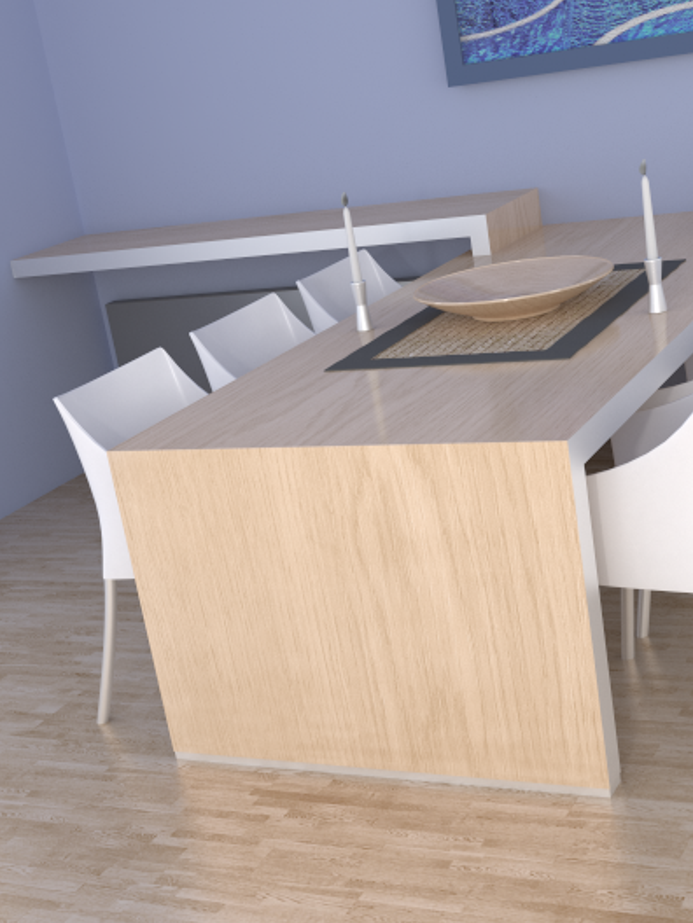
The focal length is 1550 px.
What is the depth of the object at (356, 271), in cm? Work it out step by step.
Edge pixels: (346, 198), (364, 331)
Actual size ≈ 33.8 cm
Size in the image = √((364 − 346)² + (331 − 198)²) = 134 px
Distance from the camera = focal length × actual size / size in the image = 1550 × 33.8 / 134 = 391.0 cm
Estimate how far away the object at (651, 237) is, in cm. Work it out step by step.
Edge pixels: (643, 160), (658, 313)
Actual size ≈ 34.9 cm
Size in the image = √((658 − 643)² + (313 − 160)²) = 154 px
Distance from the camera = focal length × actual size / size in the image = 1550 × 34.9 / 154 = 351.3 cm
